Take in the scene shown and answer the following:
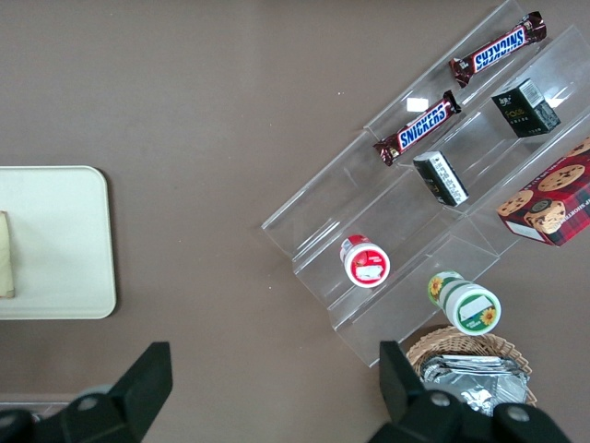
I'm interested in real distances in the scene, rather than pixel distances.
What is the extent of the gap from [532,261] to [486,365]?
0.184 m

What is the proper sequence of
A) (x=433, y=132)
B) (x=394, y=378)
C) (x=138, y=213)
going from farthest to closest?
(x=138, y=213) → (x=433, y=132) → (x=394, y=378)

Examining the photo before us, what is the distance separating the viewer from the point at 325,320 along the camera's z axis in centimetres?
62.2

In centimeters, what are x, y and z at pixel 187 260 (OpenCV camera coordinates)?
(-18.9, 7.0, 61.2)

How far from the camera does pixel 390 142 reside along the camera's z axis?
516 millimetres

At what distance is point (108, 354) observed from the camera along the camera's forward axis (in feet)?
2.105

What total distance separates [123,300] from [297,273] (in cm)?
30.2

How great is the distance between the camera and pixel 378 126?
57.3 cm

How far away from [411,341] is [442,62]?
46.0cm

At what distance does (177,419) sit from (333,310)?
353 mm

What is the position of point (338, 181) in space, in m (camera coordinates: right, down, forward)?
(0.061, -0.060, 0.589)

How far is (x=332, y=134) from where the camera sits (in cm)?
58.1

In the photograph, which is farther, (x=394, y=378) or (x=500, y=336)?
(x=500, y=336)

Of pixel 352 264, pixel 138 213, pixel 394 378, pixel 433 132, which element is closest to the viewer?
pixel 394 378

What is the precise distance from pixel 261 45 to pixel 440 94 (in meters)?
0.284

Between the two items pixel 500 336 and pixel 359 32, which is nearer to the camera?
pixel 359 32

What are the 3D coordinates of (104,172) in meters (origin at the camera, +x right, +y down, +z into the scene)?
(-0.316, -0.075, 0.593)

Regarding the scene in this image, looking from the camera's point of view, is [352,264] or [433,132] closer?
[352,264]

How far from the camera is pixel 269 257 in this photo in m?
0.610

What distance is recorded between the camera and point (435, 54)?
56.3cm

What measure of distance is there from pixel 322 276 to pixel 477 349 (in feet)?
0.913

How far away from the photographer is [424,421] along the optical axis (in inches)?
3.59

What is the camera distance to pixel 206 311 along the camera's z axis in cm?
62.5
